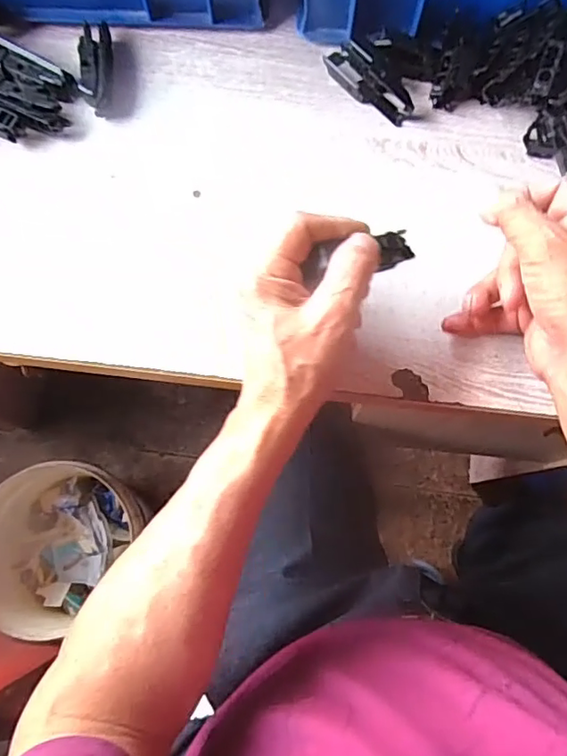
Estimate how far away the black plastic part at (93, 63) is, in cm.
41.6
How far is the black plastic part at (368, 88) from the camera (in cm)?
41.3
